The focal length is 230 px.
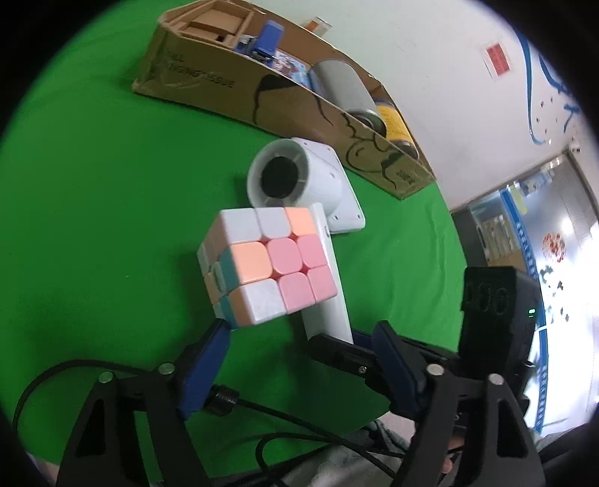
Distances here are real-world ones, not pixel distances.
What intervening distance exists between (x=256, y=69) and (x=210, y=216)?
134mm

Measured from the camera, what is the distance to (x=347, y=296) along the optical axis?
0.721 feet

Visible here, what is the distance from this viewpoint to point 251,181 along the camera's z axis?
0.554ft

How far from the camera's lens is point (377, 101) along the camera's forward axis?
0.920 feet

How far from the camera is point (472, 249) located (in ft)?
6.366

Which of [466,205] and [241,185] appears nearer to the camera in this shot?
[241,185]

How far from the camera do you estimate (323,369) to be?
0.178 metres

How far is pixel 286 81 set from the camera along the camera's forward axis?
16.1cm

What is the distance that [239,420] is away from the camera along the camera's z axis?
12.5cm

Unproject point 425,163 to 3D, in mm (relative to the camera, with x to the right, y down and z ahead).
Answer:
(220, -168, 340)

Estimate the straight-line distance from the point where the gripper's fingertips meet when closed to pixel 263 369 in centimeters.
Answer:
5.5

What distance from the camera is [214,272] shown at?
11.9cm

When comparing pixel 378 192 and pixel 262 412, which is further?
pixel 378 192

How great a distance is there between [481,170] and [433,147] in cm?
67.9

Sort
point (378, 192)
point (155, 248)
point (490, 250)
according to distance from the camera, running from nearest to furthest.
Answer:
1. point (155, 248)
2. point (378, 192)
3. point (490, 250)

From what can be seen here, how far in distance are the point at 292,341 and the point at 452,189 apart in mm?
2268

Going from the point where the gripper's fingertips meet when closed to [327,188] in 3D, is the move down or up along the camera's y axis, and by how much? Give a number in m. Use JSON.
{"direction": "up", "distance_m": 0.084}

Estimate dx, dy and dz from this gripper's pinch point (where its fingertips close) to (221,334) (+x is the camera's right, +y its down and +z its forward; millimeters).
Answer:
(-37, 2, -30)

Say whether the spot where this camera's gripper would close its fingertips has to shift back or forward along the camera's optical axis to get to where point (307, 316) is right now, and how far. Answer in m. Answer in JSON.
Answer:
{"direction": "forward", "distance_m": 0.031}

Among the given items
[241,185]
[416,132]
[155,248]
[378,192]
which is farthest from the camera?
[416,132]

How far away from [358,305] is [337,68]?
0.319m

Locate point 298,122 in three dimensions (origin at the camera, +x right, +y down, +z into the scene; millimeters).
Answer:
(-3, -141, 211)

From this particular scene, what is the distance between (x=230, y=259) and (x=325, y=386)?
0.466ft

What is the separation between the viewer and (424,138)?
48.03 inches

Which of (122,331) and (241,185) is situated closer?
(122,331)

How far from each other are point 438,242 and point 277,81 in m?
0.441

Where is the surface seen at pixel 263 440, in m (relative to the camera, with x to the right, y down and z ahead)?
(-0.028, 0.133, 0.127)
